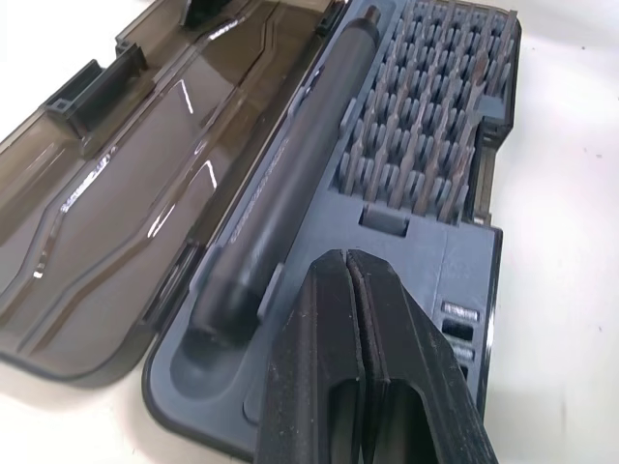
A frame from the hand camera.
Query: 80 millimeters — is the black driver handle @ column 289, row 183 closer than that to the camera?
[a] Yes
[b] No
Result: b
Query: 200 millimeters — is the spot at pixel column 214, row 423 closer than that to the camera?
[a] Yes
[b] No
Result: a
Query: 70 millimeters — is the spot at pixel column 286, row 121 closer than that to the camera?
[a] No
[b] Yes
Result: a
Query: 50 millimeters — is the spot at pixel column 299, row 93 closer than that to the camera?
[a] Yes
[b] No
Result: b
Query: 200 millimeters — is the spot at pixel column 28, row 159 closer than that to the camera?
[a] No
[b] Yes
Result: b
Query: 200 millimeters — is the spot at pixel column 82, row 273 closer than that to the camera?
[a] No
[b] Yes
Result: b
